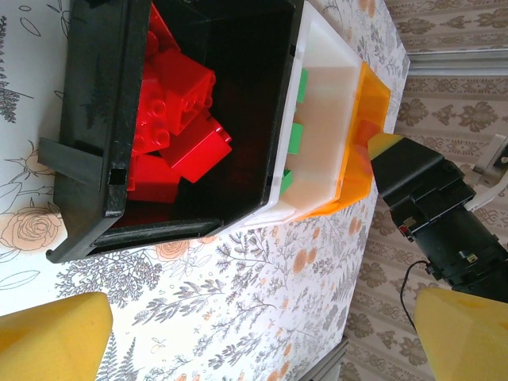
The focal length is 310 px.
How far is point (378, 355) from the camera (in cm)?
77.5
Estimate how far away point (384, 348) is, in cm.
76.7
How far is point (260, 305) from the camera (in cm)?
40.8
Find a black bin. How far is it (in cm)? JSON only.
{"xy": [242, 39], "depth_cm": 21.4}
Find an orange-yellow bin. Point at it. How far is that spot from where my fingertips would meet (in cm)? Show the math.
Where the fingertips would meet: at (262, 304), depth: about 9.4 cm
Orange-yellow bin: at (373, 94), depth: about 38.0 cm
Ahead = object depth - fingertip depth = 38.0 - 9.4 = 28.6 cm
Right of the fingertips: about 14.2 cm
Down from the fingertips: about -15.3 cm
Straight-line distance = sqrt(ahead^2 + right^2 + down^2) = sqrt(28.6^2 + 14.2^2 + (-15.3)^2) = 35.4 cm
